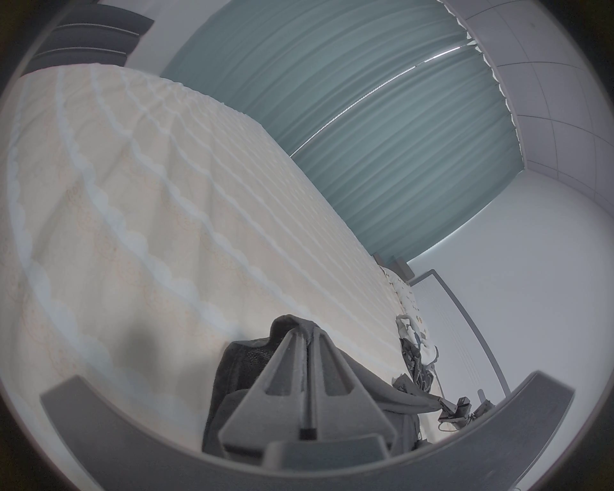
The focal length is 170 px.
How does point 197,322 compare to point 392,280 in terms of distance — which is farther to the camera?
point 392,280

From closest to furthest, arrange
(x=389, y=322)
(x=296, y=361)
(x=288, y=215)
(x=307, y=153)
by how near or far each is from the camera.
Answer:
1. (x=296, y=361)
2. (x=288, y=215)
3. (x=389, y=322)
4. (x=307, y=153)

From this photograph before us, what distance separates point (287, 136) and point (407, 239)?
1579mm

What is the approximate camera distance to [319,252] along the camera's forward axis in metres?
0.406

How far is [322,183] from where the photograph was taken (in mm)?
1398

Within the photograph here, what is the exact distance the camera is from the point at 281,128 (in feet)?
3.843

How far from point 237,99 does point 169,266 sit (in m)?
1.633

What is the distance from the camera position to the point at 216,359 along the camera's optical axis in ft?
0.329

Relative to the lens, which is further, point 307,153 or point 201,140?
point 307,153

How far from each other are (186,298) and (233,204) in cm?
16.1

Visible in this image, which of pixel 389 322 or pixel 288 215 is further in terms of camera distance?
pixel 389 322

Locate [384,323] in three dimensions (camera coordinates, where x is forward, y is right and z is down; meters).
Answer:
(0.532, 0.280, 0.280)

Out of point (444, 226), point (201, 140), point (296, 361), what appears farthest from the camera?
point (444, 226)

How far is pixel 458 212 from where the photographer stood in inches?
55.17

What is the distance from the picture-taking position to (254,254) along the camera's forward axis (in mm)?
210

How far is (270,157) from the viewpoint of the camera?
1.891 ft

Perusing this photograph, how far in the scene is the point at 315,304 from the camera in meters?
0.260

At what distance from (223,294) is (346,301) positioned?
29.5cm

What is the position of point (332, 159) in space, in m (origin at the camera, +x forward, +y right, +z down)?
(1.290, 0.219, -0.730)

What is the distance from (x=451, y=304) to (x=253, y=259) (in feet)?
5.694

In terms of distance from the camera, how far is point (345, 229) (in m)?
1.030

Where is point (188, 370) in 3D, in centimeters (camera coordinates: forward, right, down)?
(8.0, -8.0, 8.4)

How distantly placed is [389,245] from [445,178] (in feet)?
3.010
